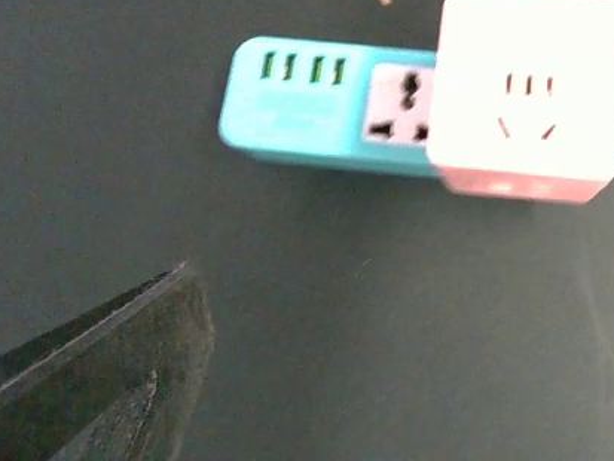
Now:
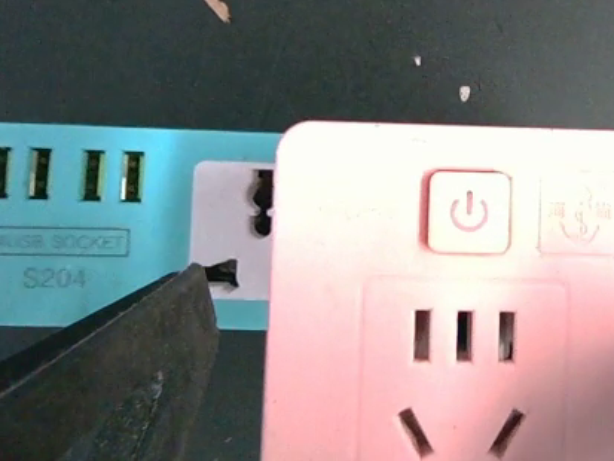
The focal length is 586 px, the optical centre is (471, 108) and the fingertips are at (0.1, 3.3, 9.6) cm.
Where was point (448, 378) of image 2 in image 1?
[520, 103]
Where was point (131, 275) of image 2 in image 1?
[335, 125]
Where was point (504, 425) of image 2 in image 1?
[547, 130]
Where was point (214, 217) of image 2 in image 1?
[383, 96]
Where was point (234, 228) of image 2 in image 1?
[393, 103]
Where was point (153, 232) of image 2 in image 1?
[348, 102]
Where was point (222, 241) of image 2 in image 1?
[386, 110]
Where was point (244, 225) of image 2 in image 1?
[399, 102]
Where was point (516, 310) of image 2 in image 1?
[554, 76]
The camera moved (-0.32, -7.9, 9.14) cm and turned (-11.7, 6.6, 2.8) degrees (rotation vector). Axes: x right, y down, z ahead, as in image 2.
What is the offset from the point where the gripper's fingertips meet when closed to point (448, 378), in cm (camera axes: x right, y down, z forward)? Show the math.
Same point in image 1: (520, 103)
Lens distortion: small
With the camera's turn undone = (520, 103) rotated by (11.7, -6.6, -2.8) degrees = (449, -19)
Shift in y = -19 − 378 = -397 px
Pixels from centre = -19 − 108 = -127 px
Depth = (focal length × move down − pixels from centre × move ahead) ÷ shift = (586 × (-7.9) − (-127) × 9.14) ÷ (-397) = (-4629.4 − (-1160.78)) ÷ (-397) = -3468.62 ÷ (-397) = 8.7 cm
Right of the camera = (x − centre x) × depth ÷ focal length = (448 − 471) × 8.7 ÷ 586 = -0.3 cm
Down from the camera = (y − centre y) × depth ÷ focal length = (378 − 108) × 8.7 ÷ 586 = 4.0 cm
Offset = (right, down, depth) − fingertips = (-0.3, 4.0, 8.7) − (0.1, 3.3, 9.6) = (-0.4, 0.7, -0.9) cm
If I closed now, would that point be between the fingertips? yes
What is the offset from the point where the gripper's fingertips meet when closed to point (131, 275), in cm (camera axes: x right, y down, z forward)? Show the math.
Same point in image 1: (335, 125)
Lens distortion: small
With the camera's turn undone = (335, 125) rotated by (11.7, -6.6, -2.8) degrees = (257, 11)
Shift in y = 11 − 275 = -264 px
Pixels from centre = 11 − 108 = -97 px
Depth = (focal length × move down − pixels from centre × move ahead) ÷ shift = (586 × (-7.9) − (-97) × 9.14) ÷ (-264) = (-4629.4 − (-886.58)) ÷ (-264) = -3742.82 ÷ (-264) = 14.2 cm
Right of the camera ≈ -8.4 cm
Down from the camera ≈ 4.1 cm
Offset = (right, down, depth) − fingertips = (-8.4, 4.1, 14.2) − (0.1, 3.3, 9.6) = (-8.5, 0.8, 4.6) cm
If I closed now, would that point be between the fingertips? no
